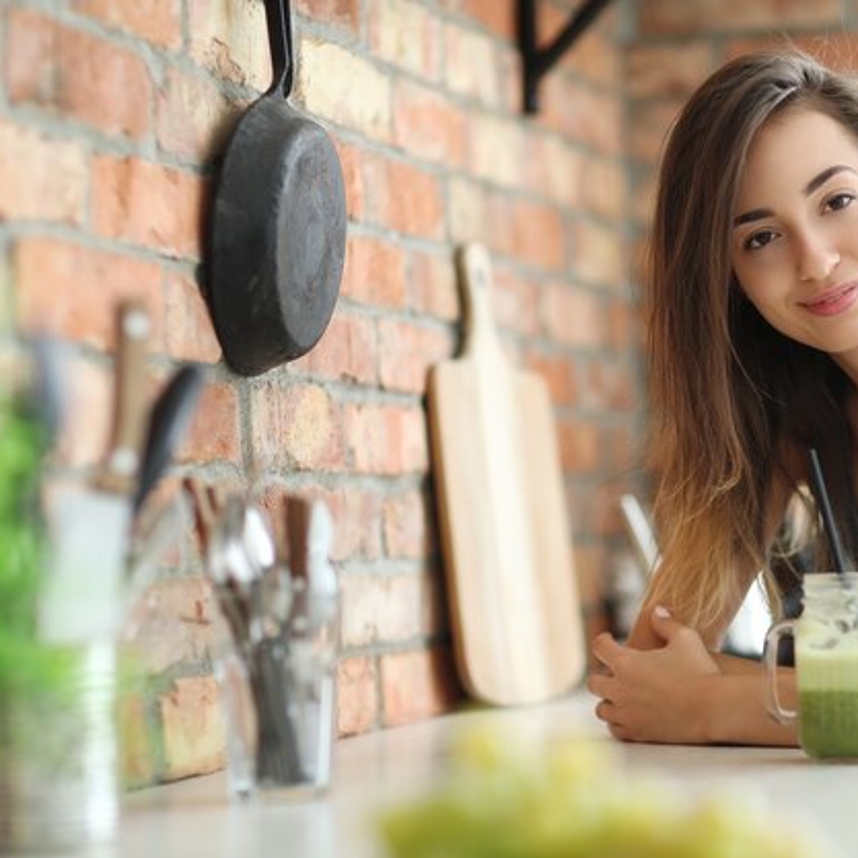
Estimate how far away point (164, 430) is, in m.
1.039
